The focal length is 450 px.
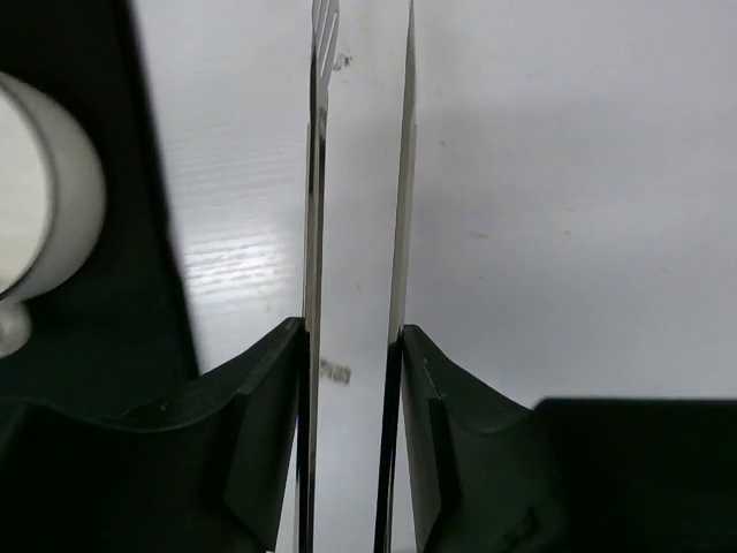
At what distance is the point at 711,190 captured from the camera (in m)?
0.271

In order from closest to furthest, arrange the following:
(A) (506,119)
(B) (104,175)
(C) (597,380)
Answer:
(B) (104,175)
(A) (506,119)
(C) (597,380)

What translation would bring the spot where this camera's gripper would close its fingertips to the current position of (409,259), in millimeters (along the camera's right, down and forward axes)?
(29, -29, 111)

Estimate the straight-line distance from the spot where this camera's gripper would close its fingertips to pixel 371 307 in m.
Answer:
0.113

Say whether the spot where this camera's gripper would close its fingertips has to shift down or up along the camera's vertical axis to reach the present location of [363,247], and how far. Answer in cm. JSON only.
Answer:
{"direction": "up", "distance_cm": 3.6}

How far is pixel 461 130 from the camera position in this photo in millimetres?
254

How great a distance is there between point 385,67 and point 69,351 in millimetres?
229

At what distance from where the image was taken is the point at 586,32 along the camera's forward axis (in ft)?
0.829

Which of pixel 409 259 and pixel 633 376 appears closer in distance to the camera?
pixel 409 259

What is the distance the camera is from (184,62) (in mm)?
237

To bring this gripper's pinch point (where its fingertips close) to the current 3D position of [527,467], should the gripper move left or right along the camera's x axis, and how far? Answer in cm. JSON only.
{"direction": "right", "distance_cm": 2.0}

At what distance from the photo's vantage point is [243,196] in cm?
24.8

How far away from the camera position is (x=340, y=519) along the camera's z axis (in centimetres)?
27.6

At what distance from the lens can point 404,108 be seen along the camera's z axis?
0.817 ft

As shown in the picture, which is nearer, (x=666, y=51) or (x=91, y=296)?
(x=91, y=296)

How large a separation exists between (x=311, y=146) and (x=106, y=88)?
10.7 cm

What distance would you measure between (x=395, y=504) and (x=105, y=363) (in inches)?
7.40

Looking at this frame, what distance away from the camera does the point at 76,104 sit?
0.225 meters

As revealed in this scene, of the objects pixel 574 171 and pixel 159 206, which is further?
pixel 574 171

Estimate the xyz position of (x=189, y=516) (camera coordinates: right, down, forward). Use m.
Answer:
(-0.026, 0.034, 0.064)

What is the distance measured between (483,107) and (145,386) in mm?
243

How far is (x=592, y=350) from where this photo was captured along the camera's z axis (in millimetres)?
277

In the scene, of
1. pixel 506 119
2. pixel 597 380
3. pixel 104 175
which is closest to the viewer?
pixel 104 175

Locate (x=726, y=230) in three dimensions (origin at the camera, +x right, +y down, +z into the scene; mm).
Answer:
(220, -31, 276)

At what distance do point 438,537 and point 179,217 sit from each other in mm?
219

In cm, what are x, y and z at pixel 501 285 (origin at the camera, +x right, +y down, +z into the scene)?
(7.9, 0.3, 26.7)

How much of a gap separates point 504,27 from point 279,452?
248mm
